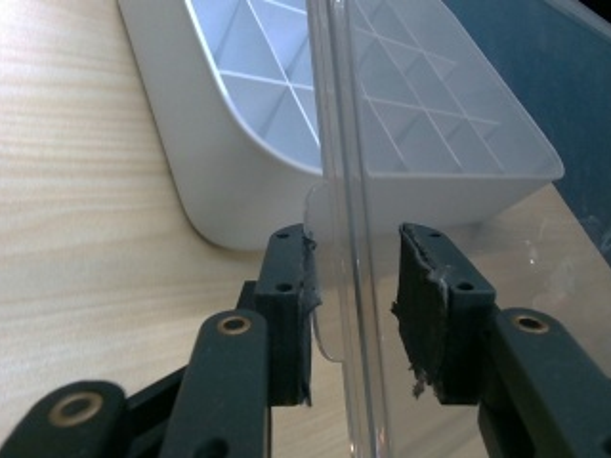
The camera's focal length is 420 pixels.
(1) From this vantage point, how far off is the spot at (337,294) in cm? Leave out the unit.
Solution: 9.7
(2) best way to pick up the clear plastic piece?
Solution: Grip the edge gently, don't bend it.
(3) distance from camera to the lid seen at (585,191) in cm? Leave out the unit.
Solution: 22.2
(4) distance camera the spot at (115,247)
Answer in cm. Leave out the unit.
Solution: 18.9
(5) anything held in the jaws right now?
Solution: Nothing looks gripped yet; a clear plastic edge sits between the open jaws.
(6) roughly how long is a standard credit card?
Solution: About 8.6 cm
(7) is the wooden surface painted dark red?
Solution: No, it's a pale, light wood colour.
(8) At what distance from the camera does the tray seen at (233,191) appear in cm? Leave out the unit.
Solution: 18.5
